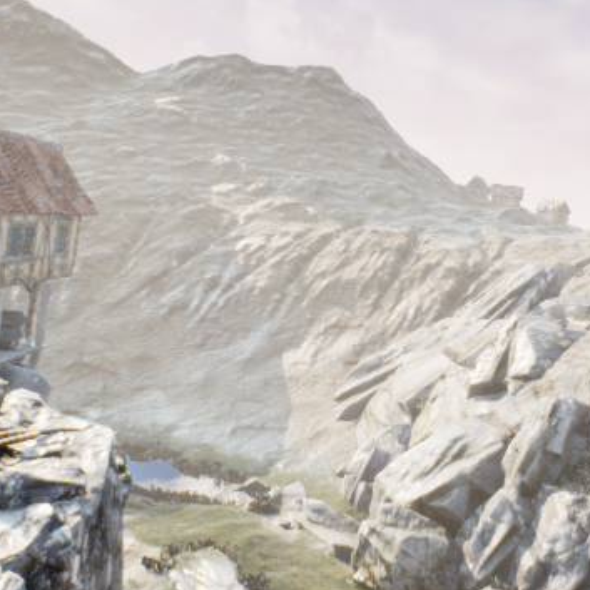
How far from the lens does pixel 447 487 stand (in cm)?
2197

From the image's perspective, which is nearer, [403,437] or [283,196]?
[403,437]

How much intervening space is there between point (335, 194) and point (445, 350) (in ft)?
154

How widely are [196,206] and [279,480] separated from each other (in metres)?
42.4

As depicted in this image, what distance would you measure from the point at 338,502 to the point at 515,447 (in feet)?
31.9

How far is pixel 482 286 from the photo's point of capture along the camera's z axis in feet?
156

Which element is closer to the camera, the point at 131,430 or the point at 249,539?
the point at 249,539

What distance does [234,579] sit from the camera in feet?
62.7

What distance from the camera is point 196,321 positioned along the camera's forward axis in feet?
151

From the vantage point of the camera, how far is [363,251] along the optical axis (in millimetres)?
55936

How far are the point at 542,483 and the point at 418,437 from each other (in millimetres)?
8771

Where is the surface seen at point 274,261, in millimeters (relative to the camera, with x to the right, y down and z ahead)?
(-1713, -3538, 54181)

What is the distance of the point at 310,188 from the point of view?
7581 cm

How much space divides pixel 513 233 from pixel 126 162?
2133 inches

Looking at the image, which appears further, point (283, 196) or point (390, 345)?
point (283, 196)

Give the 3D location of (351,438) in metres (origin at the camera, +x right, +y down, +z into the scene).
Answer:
(3.60, 8.37, 33.07)

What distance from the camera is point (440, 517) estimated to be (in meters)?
22.0

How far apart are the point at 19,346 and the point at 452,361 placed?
72.5 feet

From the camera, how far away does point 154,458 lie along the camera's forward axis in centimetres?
3161

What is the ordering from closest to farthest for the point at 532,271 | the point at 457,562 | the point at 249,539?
the point at 457,562
the point at 249,539
the point at 532,271

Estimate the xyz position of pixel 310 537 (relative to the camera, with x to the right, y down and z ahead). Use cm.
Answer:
(85, 984, 2384)

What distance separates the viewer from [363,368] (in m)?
39.4

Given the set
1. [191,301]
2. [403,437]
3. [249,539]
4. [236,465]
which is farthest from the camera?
[191,301]
